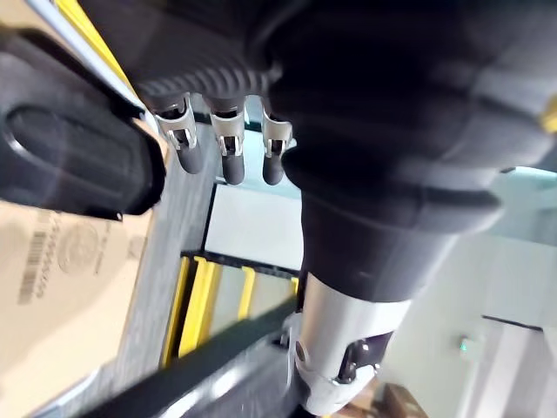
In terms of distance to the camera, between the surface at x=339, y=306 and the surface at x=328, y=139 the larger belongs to the surface at x=339, y=306.
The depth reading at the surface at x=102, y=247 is 324 millimeters.
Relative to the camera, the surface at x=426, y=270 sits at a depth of 75 millimeters.
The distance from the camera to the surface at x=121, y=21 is 62 millimeters.
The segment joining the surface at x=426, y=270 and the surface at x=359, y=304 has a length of 22 millimeters.
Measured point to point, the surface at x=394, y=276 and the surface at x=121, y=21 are 93 millimeters apart.
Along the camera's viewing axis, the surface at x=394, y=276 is 73 millimeters out.
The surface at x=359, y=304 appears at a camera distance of 80 millimeters.
